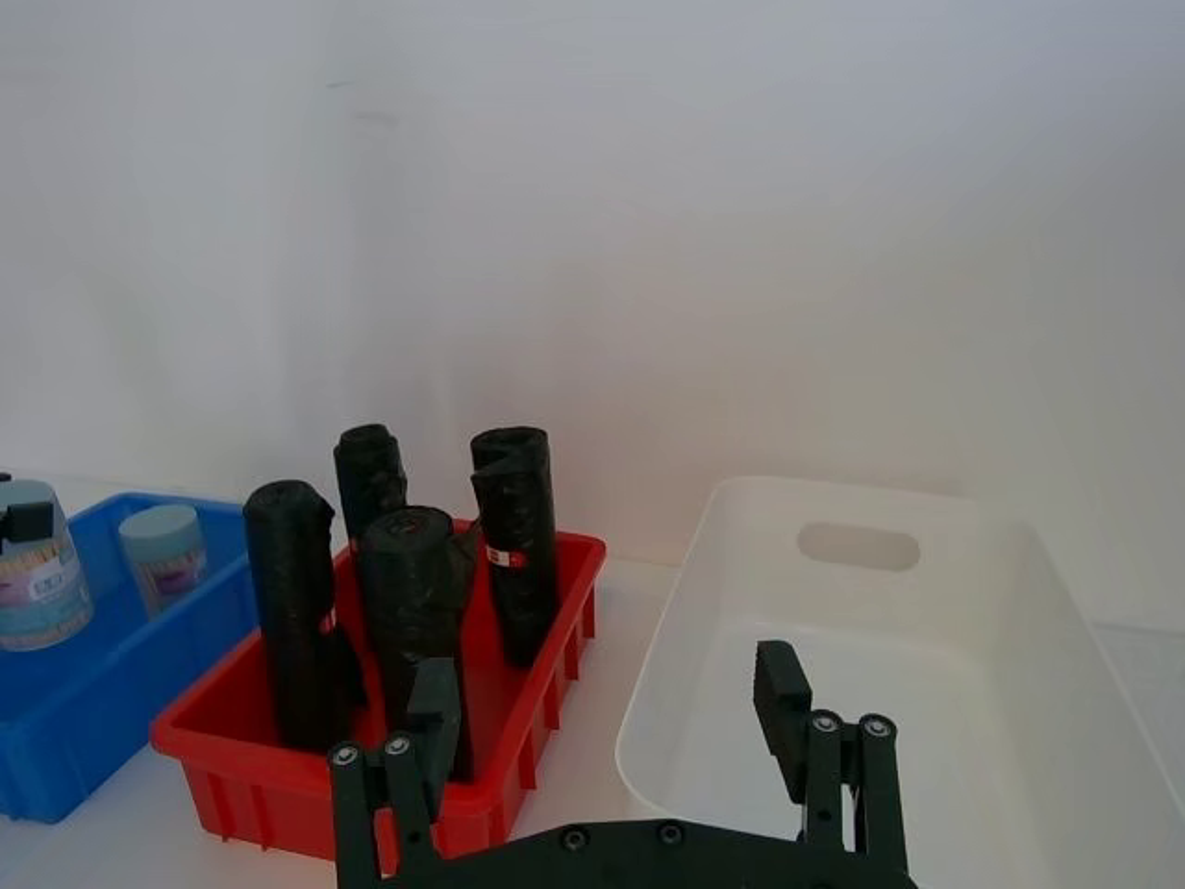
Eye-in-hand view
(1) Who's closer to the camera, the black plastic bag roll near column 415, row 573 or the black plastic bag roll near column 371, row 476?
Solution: The black plastic bag roll near column 415, row 573
